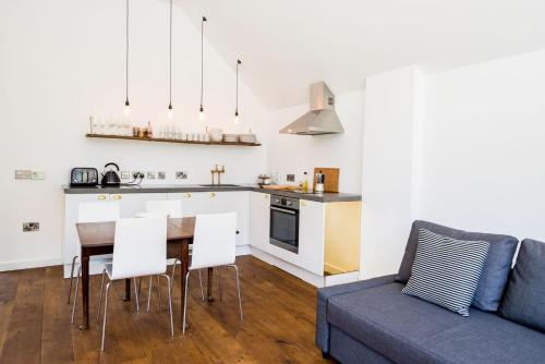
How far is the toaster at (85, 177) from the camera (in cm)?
429.3
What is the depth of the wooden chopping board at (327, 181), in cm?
440.2
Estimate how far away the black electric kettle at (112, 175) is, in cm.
443.4
